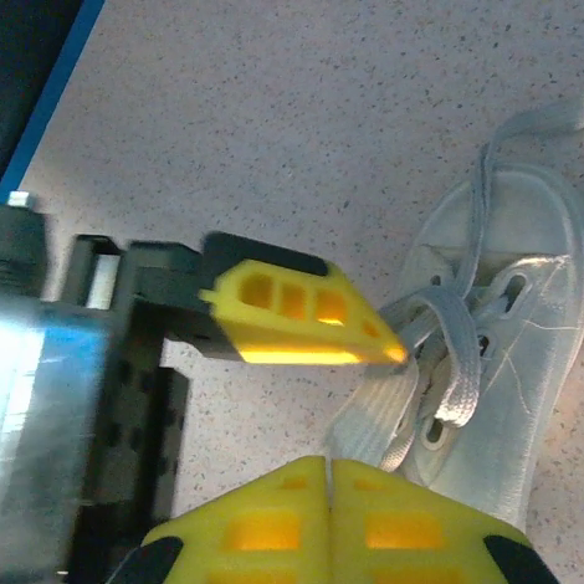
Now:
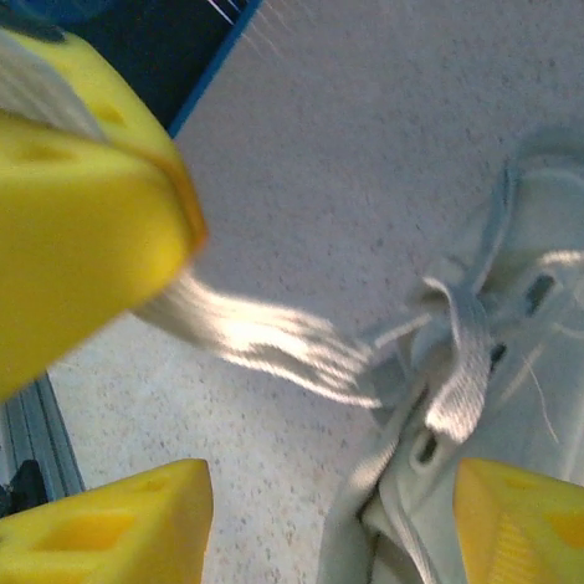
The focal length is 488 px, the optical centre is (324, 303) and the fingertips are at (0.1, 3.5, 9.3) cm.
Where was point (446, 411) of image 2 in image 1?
[451, 407]
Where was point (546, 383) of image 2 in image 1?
[519, 368]
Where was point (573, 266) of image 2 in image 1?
[540, 268]
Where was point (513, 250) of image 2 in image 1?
[491, 250]
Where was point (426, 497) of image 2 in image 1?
[440, 468]
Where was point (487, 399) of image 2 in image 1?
[480, 390]
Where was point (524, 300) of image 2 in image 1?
[502, 299]
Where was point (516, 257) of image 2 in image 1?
[493, 257]
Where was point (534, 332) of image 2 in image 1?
[510, 328]
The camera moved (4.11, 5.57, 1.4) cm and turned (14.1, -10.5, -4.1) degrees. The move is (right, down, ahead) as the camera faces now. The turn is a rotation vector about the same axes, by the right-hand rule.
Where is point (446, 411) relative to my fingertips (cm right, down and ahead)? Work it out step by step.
In image 1: (451, 407)
Lens distortion: small
Without the rotation = (451, 407) rotated by (-14.1, 10.5, 4.1) degrees = (557, 570)
Shift in y = 570 - 411 = 159 px
Pixels from centre = 570 - 303 = 267 px
Depth = (focal length * move down - pixels from centre * move ahead) / shift = (488 * 5.57 - 267 * 1.4) / 159 = (2718.16 - 373.8) / 159 = 2344.36 / 159 = 14.7 cm
Right of the camera = (x - centre x) * depth / focal length = (446 - 324) * 14.7 / 488 = 3.7 cm
Down from the camera = (y - centre y) * depth / focal length = (411 - 303) * 14.7 / 488 = 3.3 cm
Offset = (right, down, depth) - fingertips = (3.7, 3.3, 14.7) - (0.1, 3.5, 9.3) = (3.6, -0.2, 5.4) cm
Between the fingers? no
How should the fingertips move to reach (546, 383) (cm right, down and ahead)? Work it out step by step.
In image 1: (519, 368)
Lens distortion: small
Without the rotation = (519, 368) rotated by (-14.1, 10.5, 4.1) degrees = (642, 532)
Shift in y = 532 - 383 = 149 px
Pixels from centre = 532 - 303 = 229 px
Depth = (focal length * move down - pixels from centre * move ahead) / shift = (488 * 5.57 - 229 * 1.4) / 149 = (2718.16 - 320.6) / 149 = 2397.56 / 149 = 16.1 cm
Right of the camera = (x - centre x) * depth / focal length = (546 - 324) * 16.1 / 488 = 7.3 cm
Down from the camera = (y - centre y) * depth / focal length = (383 - 303) * 16.1 / 488 = 2.6 cm
Offset = (right, down, depth) - fingertips = (7.3, 2.6, 16.1) - (0.1, 3.5, 9.3) = (7.2, -0.9, 6.8) cm
Between the fingers? no
